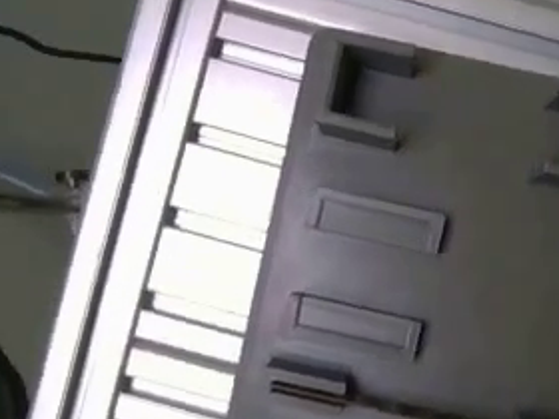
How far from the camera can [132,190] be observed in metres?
0.373

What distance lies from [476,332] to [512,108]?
0.099m

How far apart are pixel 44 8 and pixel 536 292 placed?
41.10 inches

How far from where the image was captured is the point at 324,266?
13.60 inches

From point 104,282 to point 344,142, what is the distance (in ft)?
0.417

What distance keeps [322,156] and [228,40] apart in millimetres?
70

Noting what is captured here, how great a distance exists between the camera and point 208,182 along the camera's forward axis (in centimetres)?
36.4

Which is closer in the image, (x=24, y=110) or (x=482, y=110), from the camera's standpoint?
(x=482, y=110)

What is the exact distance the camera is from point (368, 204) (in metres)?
0.337

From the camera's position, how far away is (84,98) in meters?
1.206

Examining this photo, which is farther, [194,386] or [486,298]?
[194,386]

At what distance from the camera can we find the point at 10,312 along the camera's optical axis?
3.983 ft

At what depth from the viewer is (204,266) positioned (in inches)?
14.28

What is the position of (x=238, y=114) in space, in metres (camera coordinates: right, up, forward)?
(-0.017, 0.042, 0.365)

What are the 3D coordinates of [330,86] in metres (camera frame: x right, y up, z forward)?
(0.021, 0.048, 0.316)

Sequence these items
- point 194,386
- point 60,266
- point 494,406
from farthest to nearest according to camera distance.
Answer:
point 60,266 → point 194,386 → point 494,406

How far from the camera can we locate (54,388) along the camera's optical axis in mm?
368

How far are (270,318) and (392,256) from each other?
6.0 centimetres

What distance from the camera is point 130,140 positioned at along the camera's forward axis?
1.212ft

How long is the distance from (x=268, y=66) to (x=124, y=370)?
0.153 m

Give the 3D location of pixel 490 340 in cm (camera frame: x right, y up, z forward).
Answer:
(9.2, -5.7, 33.5)

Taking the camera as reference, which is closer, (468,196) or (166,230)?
(468,196)

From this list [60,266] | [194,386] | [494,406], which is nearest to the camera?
[494,406]
